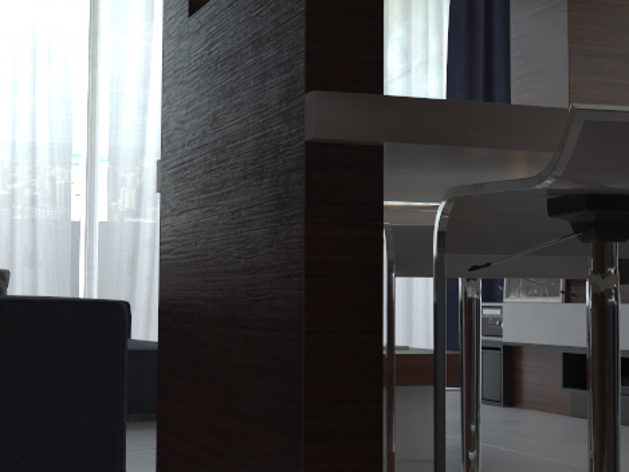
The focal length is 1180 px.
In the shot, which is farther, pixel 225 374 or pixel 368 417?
pixel 225 374

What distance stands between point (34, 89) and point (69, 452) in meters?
3.64

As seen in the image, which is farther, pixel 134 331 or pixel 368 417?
pixel 134 331

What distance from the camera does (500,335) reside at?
20.5ft

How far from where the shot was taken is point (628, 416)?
16.3 ft

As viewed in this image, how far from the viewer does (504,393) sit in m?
5.80

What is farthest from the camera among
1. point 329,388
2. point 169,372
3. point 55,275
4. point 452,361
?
point 55,275

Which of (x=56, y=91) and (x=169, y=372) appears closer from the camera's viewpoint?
(x=169, y=372)

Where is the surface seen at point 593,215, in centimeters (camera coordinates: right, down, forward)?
(39, -3, 166)

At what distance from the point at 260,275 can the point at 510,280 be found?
4302 mm

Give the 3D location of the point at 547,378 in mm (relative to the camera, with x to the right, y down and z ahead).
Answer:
(1075, 659, 5534)

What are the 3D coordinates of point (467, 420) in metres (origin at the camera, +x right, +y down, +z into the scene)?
(0.29, 0.35, 2.26)

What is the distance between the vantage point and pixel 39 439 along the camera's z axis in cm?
290

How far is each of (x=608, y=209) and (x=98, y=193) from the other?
5.06 meters

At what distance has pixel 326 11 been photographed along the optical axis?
4.90 ft

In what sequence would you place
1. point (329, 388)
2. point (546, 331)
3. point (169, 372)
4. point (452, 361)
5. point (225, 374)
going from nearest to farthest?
point (329, 388) → point (225, 374) → point (169, 372) → point (452, 361) → point (546, 331)

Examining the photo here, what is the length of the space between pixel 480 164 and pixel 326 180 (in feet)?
1.06

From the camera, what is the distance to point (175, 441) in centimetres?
200

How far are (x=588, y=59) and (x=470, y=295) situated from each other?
11.4 feet

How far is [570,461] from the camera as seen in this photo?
3820 millimetres

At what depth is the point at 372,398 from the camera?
4.89 ft

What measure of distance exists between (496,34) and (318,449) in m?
6.05

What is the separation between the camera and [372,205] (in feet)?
4.93
